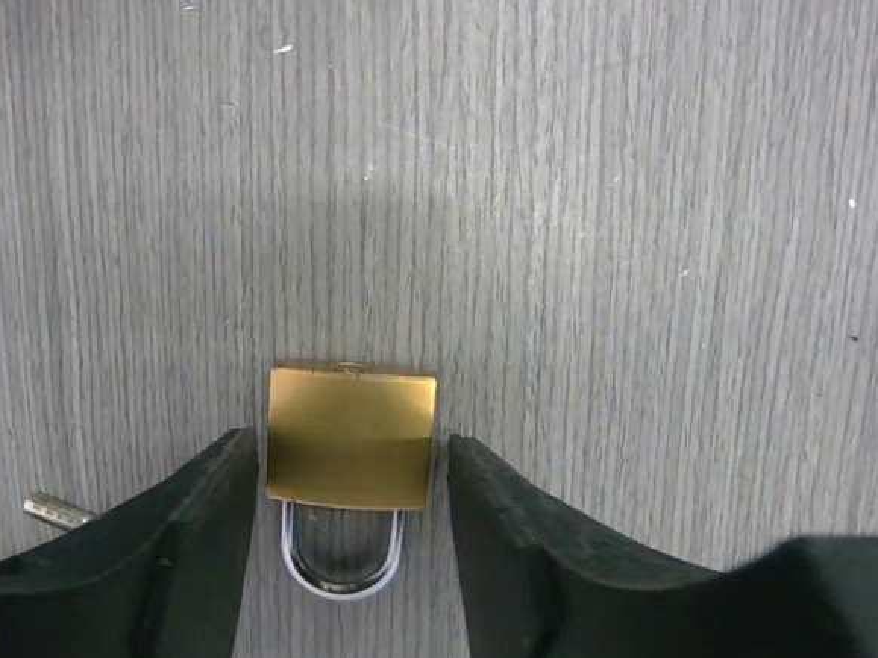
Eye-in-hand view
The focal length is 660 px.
Q: Work out how far the padlock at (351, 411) is from the camera's viewpoint.
A: 14.3cm
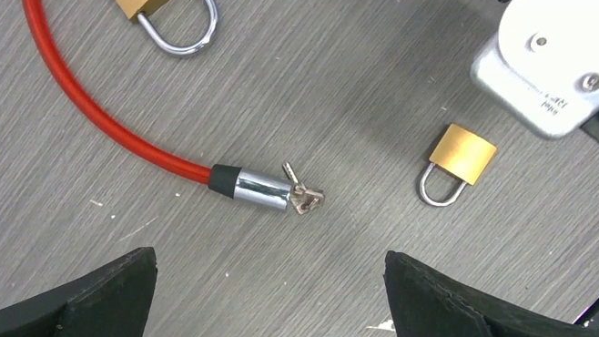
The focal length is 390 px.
Q: Work out how far the padlock at (461, 155) is from the camera's viewpoint.
A: 27.3cm
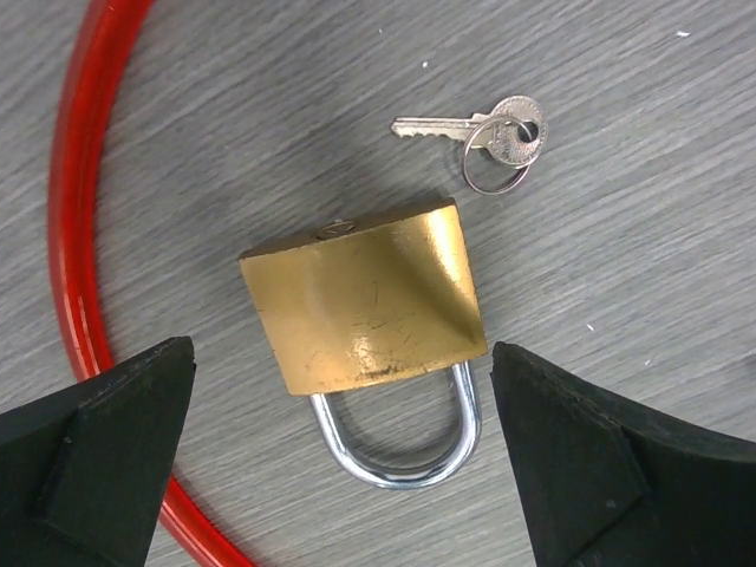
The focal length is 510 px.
Q: Work out how far the padlock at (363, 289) is from the camera's viewpoint.
A: 15.0cm
